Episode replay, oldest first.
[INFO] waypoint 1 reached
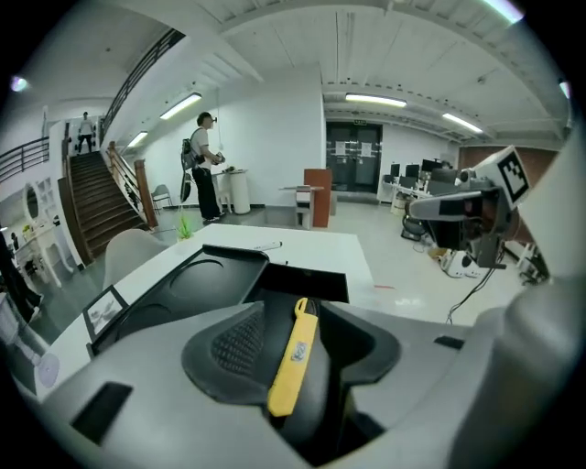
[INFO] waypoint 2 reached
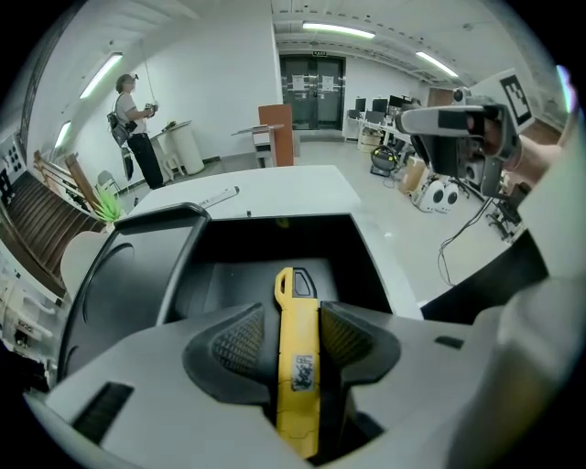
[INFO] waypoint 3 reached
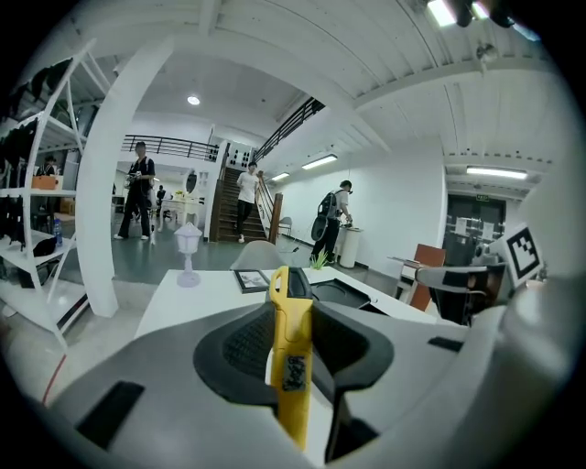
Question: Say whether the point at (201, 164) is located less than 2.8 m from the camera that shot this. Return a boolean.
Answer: False

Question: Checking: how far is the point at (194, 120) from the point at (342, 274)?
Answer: 8.44 m

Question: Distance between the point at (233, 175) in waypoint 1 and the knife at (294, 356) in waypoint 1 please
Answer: Roughly 2.52 m in a straight line.

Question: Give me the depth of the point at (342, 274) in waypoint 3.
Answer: Around 0.72 m.

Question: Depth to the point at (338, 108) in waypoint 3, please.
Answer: Close to 1.51 m.

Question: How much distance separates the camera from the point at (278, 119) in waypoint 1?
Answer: Close to 1.98 m.

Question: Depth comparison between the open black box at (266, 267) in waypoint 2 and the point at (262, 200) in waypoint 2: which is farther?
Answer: The point at (262, 200) in waypoint 2, I'd say.

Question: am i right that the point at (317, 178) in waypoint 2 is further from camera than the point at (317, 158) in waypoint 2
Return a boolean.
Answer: False

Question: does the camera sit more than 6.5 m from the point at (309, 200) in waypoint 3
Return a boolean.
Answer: False

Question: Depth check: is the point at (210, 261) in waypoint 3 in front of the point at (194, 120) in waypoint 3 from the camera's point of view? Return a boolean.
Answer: True

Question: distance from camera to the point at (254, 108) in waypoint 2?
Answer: It's about 1.57 m away.

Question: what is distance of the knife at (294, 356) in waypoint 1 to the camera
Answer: Its depth is about 0.12 m.

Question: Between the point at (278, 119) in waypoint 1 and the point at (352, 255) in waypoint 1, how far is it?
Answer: About 2.64 m, straight-line.

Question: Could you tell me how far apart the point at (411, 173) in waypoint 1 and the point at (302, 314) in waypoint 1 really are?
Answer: Approximately 3.65 m.

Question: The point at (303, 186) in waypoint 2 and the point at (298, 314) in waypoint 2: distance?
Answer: ~0.23 m

